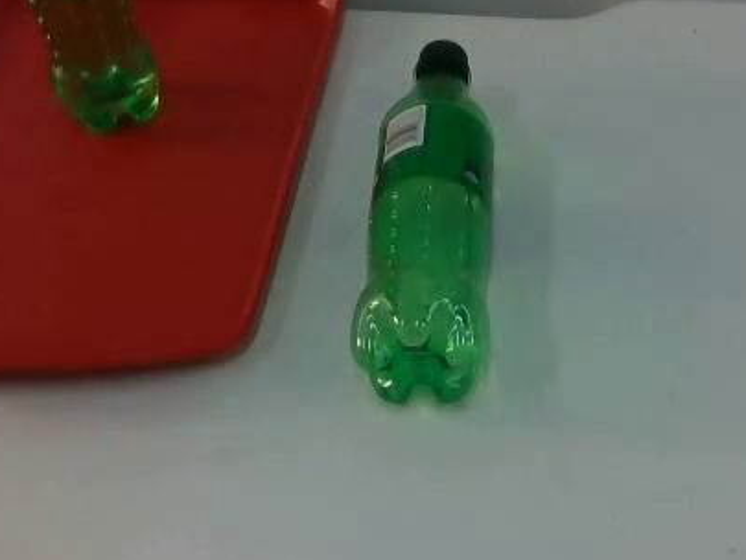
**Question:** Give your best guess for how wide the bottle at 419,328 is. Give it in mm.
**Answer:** The bottle at 419,328: about 57 millimetres.

